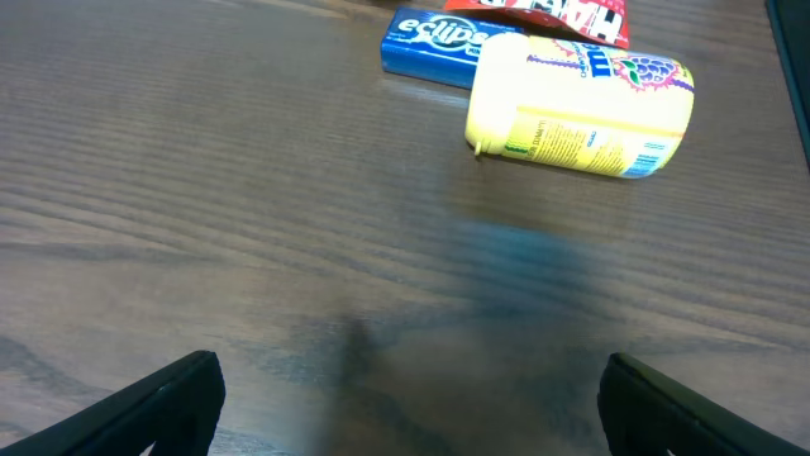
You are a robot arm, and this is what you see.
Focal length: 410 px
Prompt: Along the gripper's forward direction, how far do the fingertips have left to the red packet near <595, 18>?
Response: Around 20.6 cm.

Prompt: In the direction the gripper is pointing, how far off is the blue Oreo pack near <432, 43>?
Response: Around 18.1 cm.

Prompt: Horizontally speaking, is the yellow bottle near <580, 107> right of the tool tip? True or false?
Response: True.

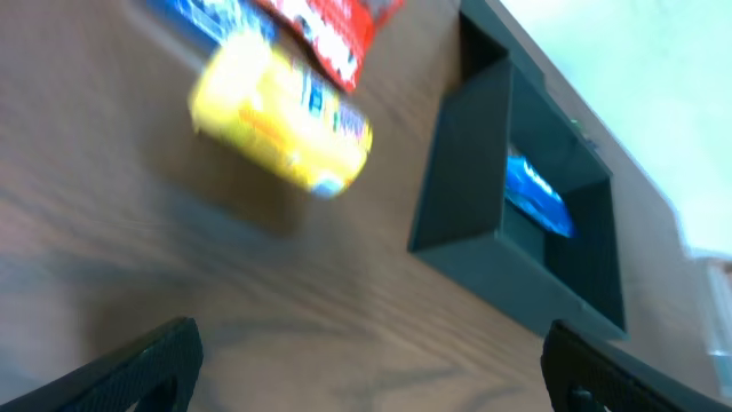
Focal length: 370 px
Prompt: Along the gripper's forward direction, how far do the fingertips have left to the red packet near <336, 23>?
Response: Around 23.0 cm.

Prompt: In the direction the gripper is pointing, how far off is the yellow-lidded tub near <268, 108>?
Response: Around 11.4 cm.

Prompt: Horizontally speaking, is the yellow-lidded tub near <268, 108> right of the tool tip? True or false?
Response: False.

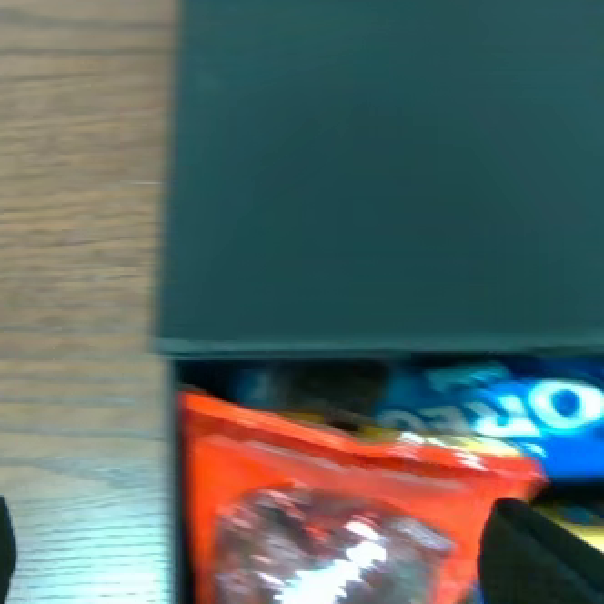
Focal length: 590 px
Prompt: Along the gripper's forward direction, how far do the fingertips have left to the blue Oreo pack near <573, 408>?
Response: Around 11.1 cm.

Prompt: Horizontally speaking, is the blue Oreo pack near <573, 408> right of the tool tip? True or false?
Response: True.

